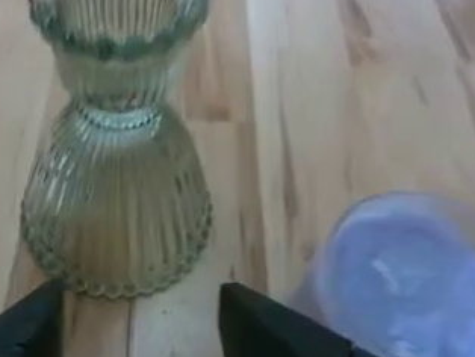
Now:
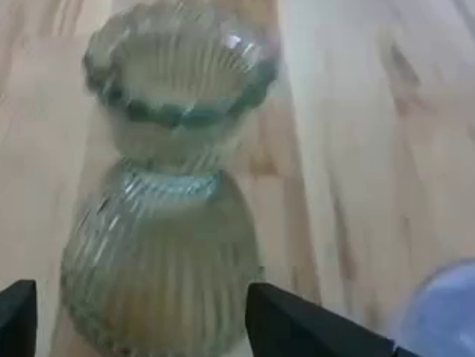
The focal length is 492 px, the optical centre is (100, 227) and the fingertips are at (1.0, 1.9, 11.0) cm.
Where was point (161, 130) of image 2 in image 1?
[103, 65]
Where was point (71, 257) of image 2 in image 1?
[28, 195]
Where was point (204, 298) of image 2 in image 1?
[151, 230]
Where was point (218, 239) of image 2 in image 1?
[163, 173]
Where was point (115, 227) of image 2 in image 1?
[66, 164]
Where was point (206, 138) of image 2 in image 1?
[145, 72]
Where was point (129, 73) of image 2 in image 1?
[75, 9]
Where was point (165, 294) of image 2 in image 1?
[114, 227]
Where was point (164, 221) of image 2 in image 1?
[111, 157]
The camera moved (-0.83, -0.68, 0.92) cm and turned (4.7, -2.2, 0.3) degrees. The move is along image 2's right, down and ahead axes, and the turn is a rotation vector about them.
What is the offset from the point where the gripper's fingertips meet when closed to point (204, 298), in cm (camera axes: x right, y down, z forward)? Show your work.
In image 1: (151, 230)
Lens distortion: small
Corrected for the turn = (151, 230) rotated by (-4.7, 2.2, -0.3) degrees = (171, 270)
Disparity in x = 171 − 204 = -33 px
Pixels from centre = 171 − 100 = 71 px
Depth = (focal length × move right − pixels from centre × move ahead) ÷ disparity = (492 × (-0.83) − 71 × 0.92) ÷ (-33) = (-408.36 − 65.32) ÷ (-33) = -473.68 ÷ (-33) = 14.4 cm
Right of the camera = (x − centre x) × depth ÷ focal length = (204 − 100) × 14.4 ÷ 492 = 3.0 cm
Down from the camera = (y − centre y) × depth ÷ focal length = (298 − 227) × 14.4 ÷ 492 = 2.1 cm
Offset = (right, down, depth) − fingertips = (3.0, 2.1, 14.4) − (1.0, 1.9, 11.0) = (2.0, 0.2, 3.4) cm
If I closed now, would that point be between the fingertips? no
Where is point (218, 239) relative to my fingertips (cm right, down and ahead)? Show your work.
In image 1: (163, 173)
Lens distortion: small
Corrected for the turn = (163, 173) rotated by (-4.7, 2.2, -0.3) degrees = (182, 213)
Disparity in x = 182 − 218 = -36 px
Pixels from centre = 182 − 100 = 82 px
Depth = (focal length × move right − pixels from centre × move ahead) ÷ disparity = (492 × (-0.83) − 82 × 0.92) ÷ (-36) = (-408.36 − 75.44) ÷ (-36) = -483.8 ÷ (-36) = 13.4 cm
Right of the camera = (x − centre x) × depth ÷ focal length = (218 − 100) × 13.4 ÷ 492 = 3.2 cm
Down from the camera = (y − centre y) × depth ÷ focal length = (239 − 227) × 13.4 ÷ 492 = 0.3 cm
Offset = (right, down, depth) − fingertips = (3.2, 0.3, 13.4) − (1.0, 1.9, 11.0) = (2.2, -1.6, 2.4) cm
If I closed now, would that point be between the fingertips? no
